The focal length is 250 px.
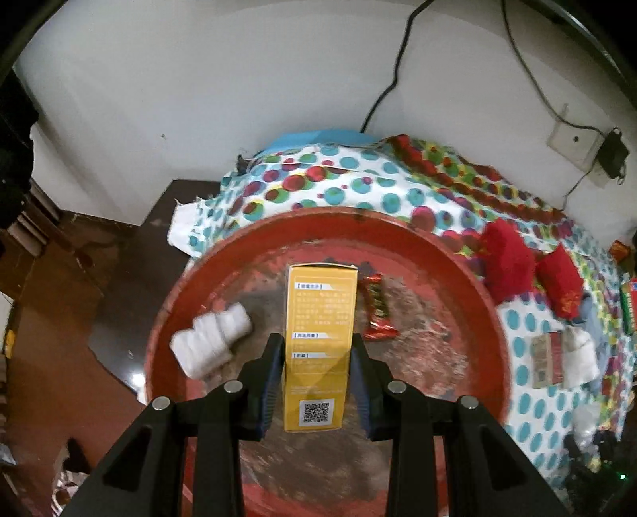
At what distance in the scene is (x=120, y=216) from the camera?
92.3cm

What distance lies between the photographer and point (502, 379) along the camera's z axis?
0.501 ft

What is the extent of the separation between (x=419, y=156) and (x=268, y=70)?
0.857 ft

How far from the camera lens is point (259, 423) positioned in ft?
0.208

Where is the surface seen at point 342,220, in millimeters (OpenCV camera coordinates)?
(29, -53, 236)

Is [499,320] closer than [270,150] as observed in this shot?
Yes

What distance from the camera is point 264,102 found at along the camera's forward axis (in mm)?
317

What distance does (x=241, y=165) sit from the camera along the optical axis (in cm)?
36.3

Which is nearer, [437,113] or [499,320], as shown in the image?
[499,320]

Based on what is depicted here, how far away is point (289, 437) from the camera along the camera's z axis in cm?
17.5

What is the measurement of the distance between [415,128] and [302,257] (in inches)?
10.16

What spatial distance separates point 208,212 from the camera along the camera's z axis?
45.8 centimetres

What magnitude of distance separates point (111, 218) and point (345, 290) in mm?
1471

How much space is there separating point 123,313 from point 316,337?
1.581 ft

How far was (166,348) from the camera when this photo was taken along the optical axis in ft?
0.614

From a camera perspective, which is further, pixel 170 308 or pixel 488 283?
pixel 488 283

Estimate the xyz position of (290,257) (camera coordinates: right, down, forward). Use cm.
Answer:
(-2.4, -1.8, 25.2)

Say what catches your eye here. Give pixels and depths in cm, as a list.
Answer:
- red candy bar (377,308): 20.4 cm
- white rolled sock (210,345): 17.6 cm
- yellow box (320,330): 10.7 cm
- round red tray (470,278): 19.2 cm
